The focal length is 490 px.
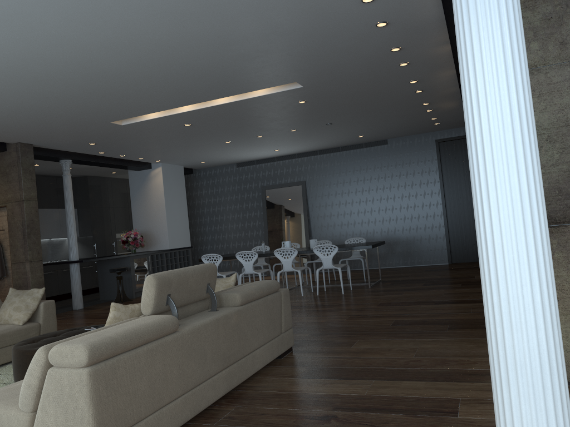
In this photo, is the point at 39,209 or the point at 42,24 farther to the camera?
the point at 39,209

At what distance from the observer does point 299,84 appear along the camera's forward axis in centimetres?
656

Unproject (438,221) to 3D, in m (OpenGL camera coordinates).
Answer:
(3.46, -0.17, -11.10)

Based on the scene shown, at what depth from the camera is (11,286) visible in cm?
836

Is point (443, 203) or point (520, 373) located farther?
point (443, 203)

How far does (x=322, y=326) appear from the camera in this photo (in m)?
5.63

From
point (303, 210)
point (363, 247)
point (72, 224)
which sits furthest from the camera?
point (303, 210)

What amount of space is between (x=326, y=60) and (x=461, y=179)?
649cm

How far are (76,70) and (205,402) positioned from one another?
3.71m

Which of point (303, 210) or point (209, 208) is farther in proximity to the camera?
point (209, 208)

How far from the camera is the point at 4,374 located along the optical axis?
475 centimetres

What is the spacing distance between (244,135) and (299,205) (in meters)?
3.36

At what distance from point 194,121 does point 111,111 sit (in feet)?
4.71

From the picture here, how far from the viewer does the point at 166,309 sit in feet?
10.7

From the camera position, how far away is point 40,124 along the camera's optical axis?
7146 mm

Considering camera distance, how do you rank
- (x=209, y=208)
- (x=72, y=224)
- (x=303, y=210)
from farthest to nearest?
(x=209, y=208) > (x=303, y=210) > (x=72, y=224)

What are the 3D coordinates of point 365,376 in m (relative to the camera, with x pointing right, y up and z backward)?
(0.60, -1.21, -3.66)

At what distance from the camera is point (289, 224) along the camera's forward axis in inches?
486

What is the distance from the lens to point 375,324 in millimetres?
5440

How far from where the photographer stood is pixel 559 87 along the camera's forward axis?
3079mm

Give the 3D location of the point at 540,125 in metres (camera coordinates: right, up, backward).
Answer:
(1.62, 0.56, -3.12)

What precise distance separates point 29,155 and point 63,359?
22.8 feet

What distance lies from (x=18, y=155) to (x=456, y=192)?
8732 millimetres
